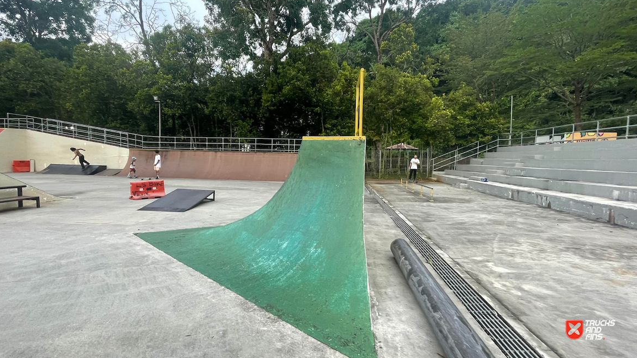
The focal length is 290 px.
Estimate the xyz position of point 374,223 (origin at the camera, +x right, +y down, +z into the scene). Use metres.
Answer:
(1.22, 0.97, 6.32)

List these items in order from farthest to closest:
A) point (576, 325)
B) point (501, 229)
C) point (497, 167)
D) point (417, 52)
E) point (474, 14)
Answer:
1. point (474, 14)
2. point (417, 52)
3. point (497, 167)
4. point (501, 229)
5. point (576, 325)

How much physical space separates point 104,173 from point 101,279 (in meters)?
19.4

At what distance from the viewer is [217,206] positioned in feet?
25.8

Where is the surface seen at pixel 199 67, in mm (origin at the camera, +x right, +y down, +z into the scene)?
(-8856, -8333, 21395)

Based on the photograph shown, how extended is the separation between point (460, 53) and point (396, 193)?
23.0 metres

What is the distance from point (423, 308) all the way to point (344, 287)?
0.72 m

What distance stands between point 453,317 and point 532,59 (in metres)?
19.7

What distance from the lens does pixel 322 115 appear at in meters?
20.6

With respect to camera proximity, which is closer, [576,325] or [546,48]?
[576,325]

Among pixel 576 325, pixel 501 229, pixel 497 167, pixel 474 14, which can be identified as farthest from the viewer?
pixel 474 14

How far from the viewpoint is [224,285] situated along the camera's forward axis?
2986 millimetres

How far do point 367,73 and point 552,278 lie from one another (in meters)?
23.9

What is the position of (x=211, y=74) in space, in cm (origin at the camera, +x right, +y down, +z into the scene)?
(-811, -795, 2180)

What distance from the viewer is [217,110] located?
20783 mm

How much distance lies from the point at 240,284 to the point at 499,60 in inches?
817

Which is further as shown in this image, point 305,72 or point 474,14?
point 474,14

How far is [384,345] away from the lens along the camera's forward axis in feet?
6.77

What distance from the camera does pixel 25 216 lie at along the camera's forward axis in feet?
20.5

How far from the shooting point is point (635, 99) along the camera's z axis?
776 inches

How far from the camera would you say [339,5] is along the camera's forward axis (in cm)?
2719

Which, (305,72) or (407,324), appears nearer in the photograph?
(407,324)

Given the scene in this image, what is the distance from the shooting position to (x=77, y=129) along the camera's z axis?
20504 millimetres
